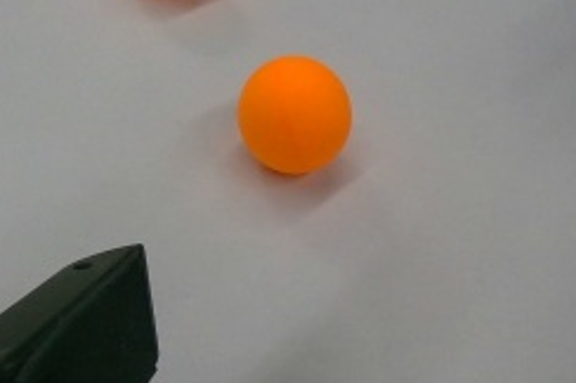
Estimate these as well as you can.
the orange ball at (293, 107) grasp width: 3.8 cm.
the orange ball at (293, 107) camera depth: 16.7 cm.
